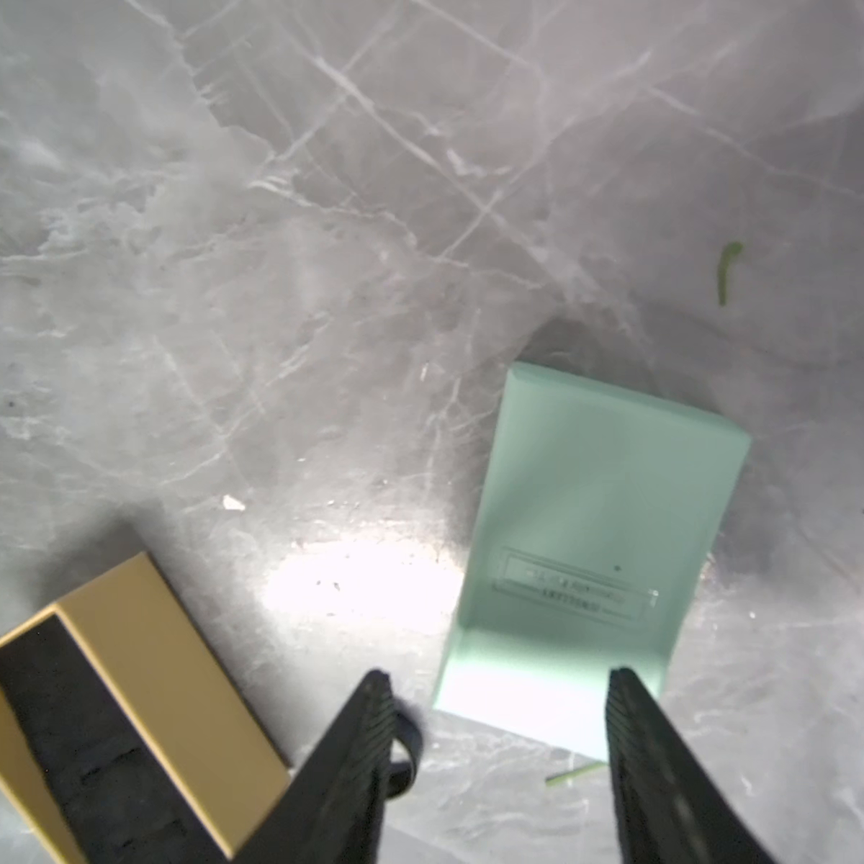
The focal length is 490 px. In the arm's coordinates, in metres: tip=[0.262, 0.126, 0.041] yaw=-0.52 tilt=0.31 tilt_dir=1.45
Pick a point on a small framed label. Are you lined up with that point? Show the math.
Small framed label: at (533, 577)
Going straight down, the gripper lands at: (494, 654)
Offset right in the picture ~ 0.008 m
Offset up in the picture ~ 0.018 m
Picture right, in the arm's axes = (cos(yaw), sin(yaw)) = (cos(-0.52), sin(-0.52)) = (0.868, -0.497)
Picture up, in the arm's axes = (-sin(yaw), cos(yaw)) = (0.497, 0.868)
Move = offset right * picture right + offset up * picture up = 0.008 * (0.868, -0.497) + 0.018 * (0.497, 0.868) = (0.016, 0.012) m
Goal = tip + move = (0.262, 0.126) + (0.016, 0.012) = (0.278, 0.138) m
Distance to move = sqrt(0.016**2 + 0.012**2) = 0.02000 m
Lined up (within 0.02 m)? 0.02000 >= 0.02, so no
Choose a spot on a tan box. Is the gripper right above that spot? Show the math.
Tan box: at (124, 619)
Going straight down, the gripper lands at: (494, 654)
Offset right in the picture ~ -0.096 m
Offset up in the picture ~ -0.002 m
Picture right, in the arm's axes = (cos(yaw), sin(yaw)) = (cos(-0.52), sin(-0.52)) = (0.868, -0.497)
Picture up, in the arm's axes = (-sin(yaw), cos(yaw)) = (0.497, 0.868)
Move = offset right * picture right + offset up * picture up = -0.096 * (0.868, -0.497) + (-0.002) * (0.497, 0.868) = (-0.084, 0.046) m
Goal = tip + move = (0.262, 0.126) + (-0.084, 0.046) = (0.178, 0.172) m
Distance to move = sqrt((-0.084)**2 + 0.046**2) = 0.096 m
Lined up (within 0.02 m)? 0.096 >= 0.02, so no
